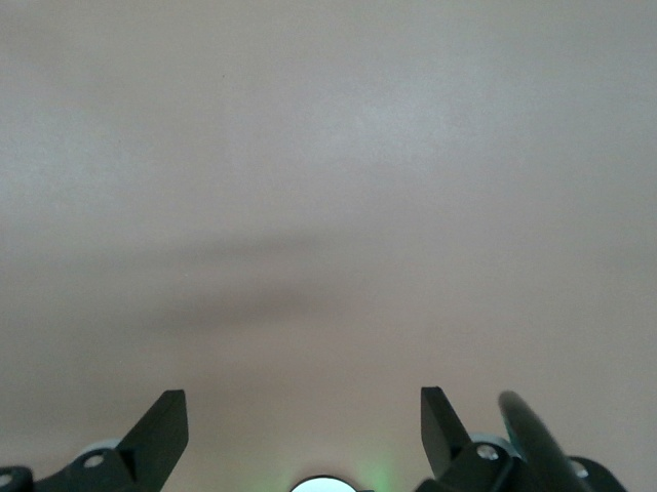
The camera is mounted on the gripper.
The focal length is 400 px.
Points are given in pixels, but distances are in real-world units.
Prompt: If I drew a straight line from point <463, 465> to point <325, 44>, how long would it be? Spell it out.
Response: fifty-nine centimetres

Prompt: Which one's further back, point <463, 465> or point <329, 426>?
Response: point <329, 426>

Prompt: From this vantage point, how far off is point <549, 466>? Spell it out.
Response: ten centimetres

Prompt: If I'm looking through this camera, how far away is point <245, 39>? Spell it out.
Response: fifty-seven centimetres

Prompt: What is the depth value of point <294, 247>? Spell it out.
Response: sixty-three centimetres

